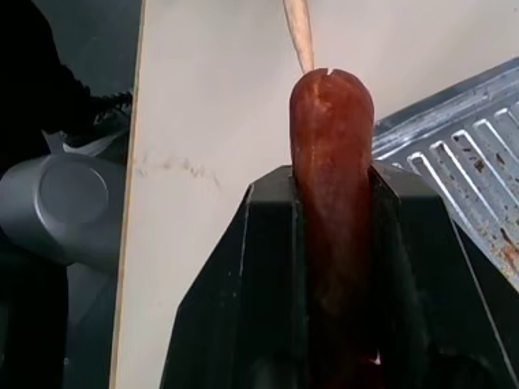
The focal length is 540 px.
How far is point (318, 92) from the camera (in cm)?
8.9
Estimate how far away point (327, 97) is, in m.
0.09
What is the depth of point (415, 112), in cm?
26.2
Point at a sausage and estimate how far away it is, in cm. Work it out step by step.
Pixel: (331, 104)
Endpoints: (331, 71), (333, 380)
Size in pixels = √((333 - 331)² + (380 - 71)²) = 309 px
True size ≈ 4.8 cm
Depth = focal length × true size / size in pixels = 540 × 4.8 / 309 = 8.4 cm
